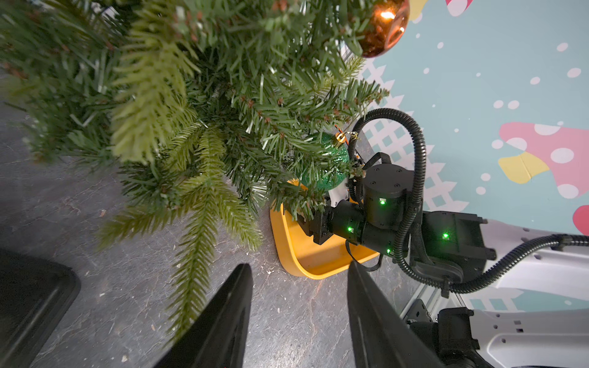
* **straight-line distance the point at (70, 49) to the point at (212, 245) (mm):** 122
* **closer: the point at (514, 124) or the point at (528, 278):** point at (528, 278)
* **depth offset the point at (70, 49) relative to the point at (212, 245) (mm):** -49
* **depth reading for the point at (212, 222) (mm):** 154
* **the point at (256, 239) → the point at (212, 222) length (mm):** 47
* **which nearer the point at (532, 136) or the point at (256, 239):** point at (256, 239)
